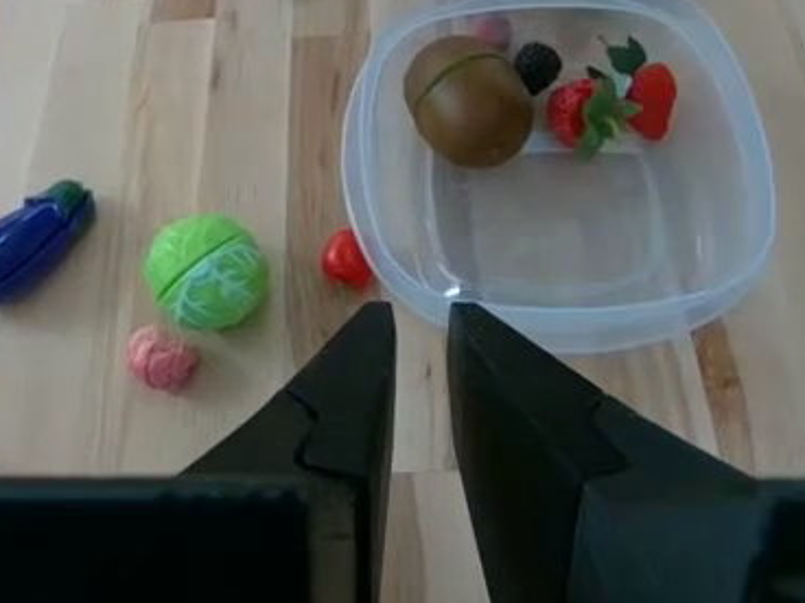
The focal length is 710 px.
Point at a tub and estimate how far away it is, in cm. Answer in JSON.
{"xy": [386, 199], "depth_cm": 33.8}
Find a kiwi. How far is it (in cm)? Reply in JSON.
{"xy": [467, 101], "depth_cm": 31.7}
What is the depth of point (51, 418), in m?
0.302
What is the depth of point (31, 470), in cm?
29.3
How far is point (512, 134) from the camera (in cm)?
31.8
